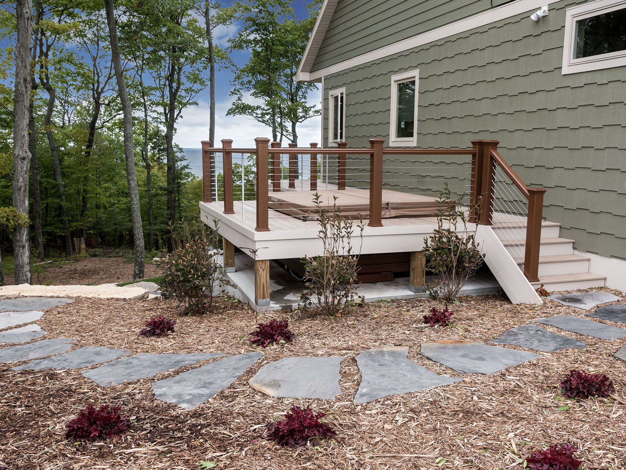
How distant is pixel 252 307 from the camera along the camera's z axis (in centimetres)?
546

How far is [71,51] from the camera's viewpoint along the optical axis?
60.4ft

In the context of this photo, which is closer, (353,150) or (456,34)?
(353,150)

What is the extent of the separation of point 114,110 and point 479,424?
21.6 meters

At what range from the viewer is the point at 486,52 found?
7.23 metres

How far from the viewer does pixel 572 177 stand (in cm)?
595

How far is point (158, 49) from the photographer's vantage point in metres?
17.6

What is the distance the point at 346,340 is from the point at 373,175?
2168 millimetres

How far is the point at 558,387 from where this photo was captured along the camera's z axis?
305cm

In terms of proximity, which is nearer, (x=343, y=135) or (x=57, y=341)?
(x=57, y=341)

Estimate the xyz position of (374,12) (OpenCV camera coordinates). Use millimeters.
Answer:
(1224, -4449, 9772)

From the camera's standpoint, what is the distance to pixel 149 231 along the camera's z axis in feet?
69.9

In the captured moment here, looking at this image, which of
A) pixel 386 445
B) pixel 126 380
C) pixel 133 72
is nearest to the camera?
pixel 386 445

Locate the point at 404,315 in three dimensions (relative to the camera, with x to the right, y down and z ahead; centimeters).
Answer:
(92, 81, 492)

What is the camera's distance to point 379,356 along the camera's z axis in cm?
366

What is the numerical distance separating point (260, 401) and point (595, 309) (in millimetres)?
3635

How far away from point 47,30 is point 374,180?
10.8 metres

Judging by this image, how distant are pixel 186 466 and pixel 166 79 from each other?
68.3 ft

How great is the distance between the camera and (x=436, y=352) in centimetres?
372

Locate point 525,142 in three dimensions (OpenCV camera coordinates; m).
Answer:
(2.88, -1.25, 6.62)

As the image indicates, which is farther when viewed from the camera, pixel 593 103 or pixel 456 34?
pixel 456 34

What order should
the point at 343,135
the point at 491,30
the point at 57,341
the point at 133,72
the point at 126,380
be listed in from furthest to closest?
the point at 133,72, the point at 343,135, the point at 491,30, the point at 57,341, the point at 126,380

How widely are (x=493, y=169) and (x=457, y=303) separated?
1.59 meters
